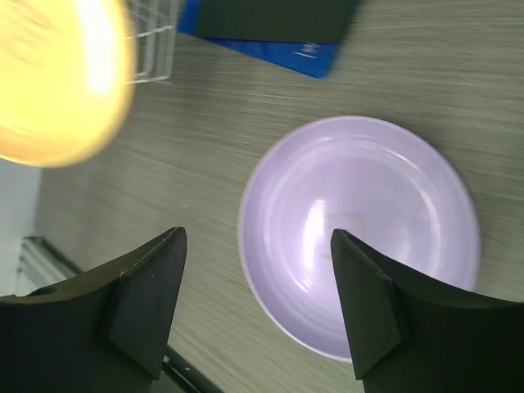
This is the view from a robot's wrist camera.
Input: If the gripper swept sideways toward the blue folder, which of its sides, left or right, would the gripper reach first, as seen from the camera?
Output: left
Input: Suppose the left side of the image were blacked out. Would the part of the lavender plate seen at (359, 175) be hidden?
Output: no
